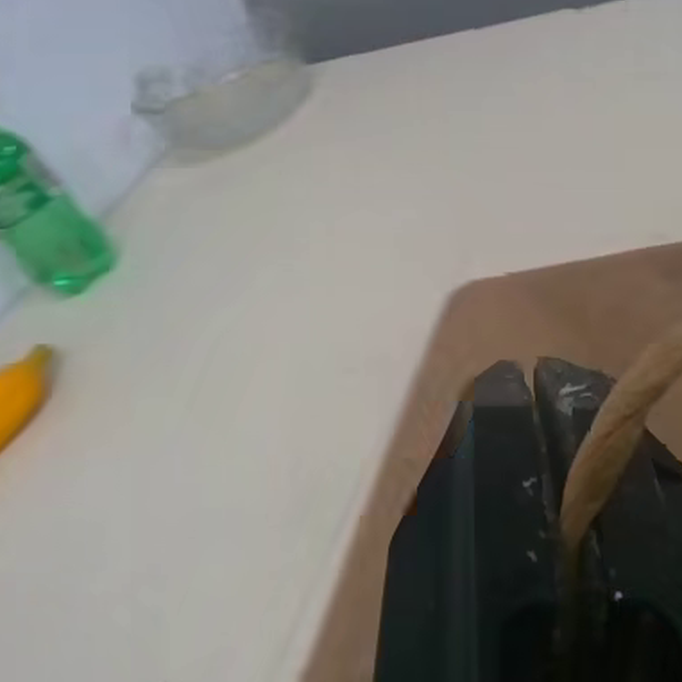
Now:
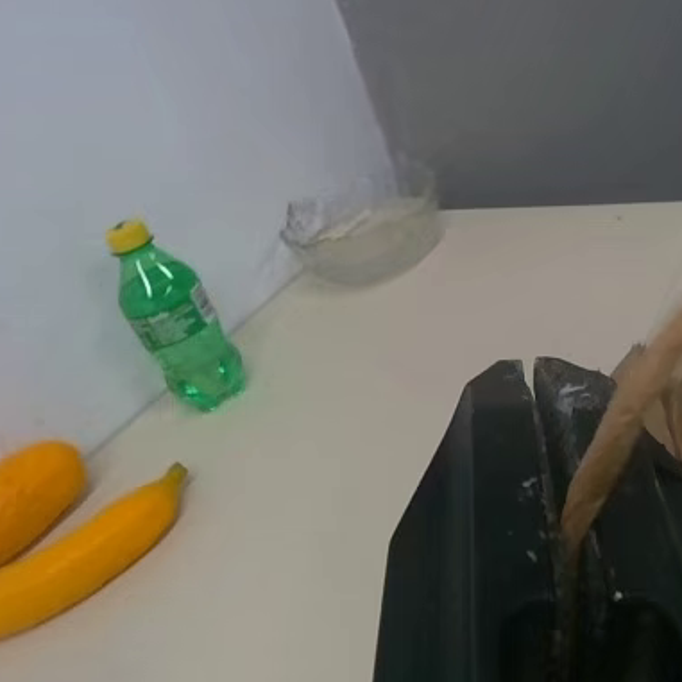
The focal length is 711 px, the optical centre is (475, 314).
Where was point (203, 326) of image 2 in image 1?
[46, 200]
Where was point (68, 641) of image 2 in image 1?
out of view
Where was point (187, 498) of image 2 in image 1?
[54, 380]
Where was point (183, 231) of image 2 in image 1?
[14, 108]
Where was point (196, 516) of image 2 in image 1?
[64, 393]
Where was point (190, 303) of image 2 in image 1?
[24, 175]
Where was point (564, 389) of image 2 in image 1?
on the gripper
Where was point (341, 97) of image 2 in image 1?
out of view
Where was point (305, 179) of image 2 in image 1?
[153, 45]
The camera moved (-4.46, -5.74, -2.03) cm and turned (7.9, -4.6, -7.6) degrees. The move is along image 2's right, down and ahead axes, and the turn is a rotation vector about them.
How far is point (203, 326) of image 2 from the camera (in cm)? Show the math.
Same point in image 1: (46, 200)
Lens distortion: too large to triangulate
Estimated depth ≈ 56.7 cm
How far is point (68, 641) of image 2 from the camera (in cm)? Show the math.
Same point in image 1: out of view, so can't triangulate
Estimated depth ≈ 41.4 cm
